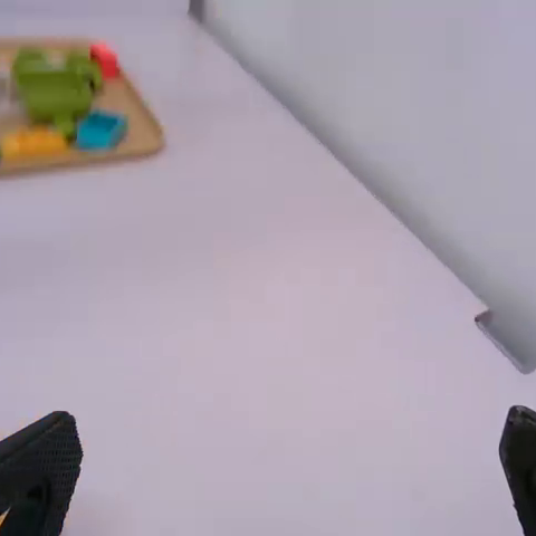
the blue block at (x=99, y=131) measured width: 47 millimeters
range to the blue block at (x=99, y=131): 444 millimeters
